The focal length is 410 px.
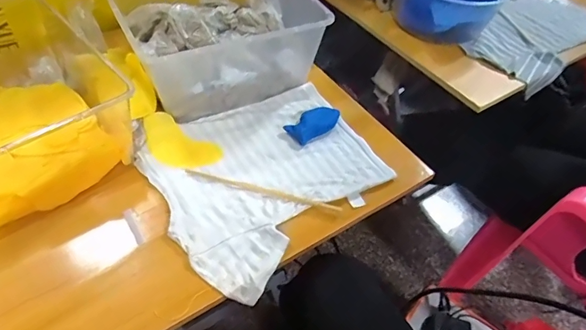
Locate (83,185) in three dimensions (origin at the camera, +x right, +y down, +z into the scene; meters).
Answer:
(-0.267, 0.026, 0.524)

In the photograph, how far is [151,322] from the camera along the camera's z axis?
0.464 meters

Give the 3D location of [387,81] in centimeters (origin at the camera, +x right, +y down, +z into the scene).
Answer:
(23.2, -20.4, 100.7)

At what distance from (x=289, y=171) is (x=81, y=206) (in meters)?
0.294

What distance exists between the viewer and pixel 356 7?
868 millimetres

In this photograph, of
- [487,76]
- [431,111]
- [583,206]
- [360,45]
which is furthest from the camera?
[431,111]

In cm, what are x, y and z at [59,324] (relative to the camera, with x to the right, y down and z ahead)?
(-25.5, 17.5, 45.0)

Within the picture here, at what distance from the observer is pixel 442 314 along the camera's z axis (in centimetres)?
74.6

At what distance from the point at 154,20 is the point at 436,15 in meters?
0.504

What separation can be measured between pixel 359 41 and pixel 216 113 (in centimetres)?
49.9

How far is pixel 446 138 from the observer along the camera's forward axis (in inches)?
45.83

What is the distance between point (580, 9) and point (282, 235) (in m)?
0.898

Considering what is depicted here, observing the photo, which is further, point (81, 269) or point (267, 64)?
point (267, 64)

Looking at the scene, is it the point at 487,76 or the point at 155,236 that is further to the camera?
the point at 487,76

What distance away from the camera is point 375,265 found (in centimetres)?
107.1

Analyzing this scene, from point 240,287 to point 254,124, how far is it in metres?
0.276

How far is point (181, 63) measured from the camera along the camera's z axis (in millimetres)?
589

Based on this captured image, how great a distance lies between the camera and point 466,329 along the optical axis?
29.25 inches

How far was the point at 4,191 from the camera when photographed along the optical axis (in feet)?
1.727

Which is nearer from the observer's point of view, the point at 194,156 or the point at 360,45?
the point at 194,156

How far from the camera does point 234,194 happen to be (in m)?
0.573

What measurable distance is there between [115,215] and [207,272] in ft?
0.594

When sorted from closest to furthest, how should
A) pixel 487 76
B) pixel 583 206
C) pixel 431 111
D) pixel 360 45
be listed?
1. pixel 583 206
2. pixel 487 76
3. pixel 360 45
4. pixel 431 111
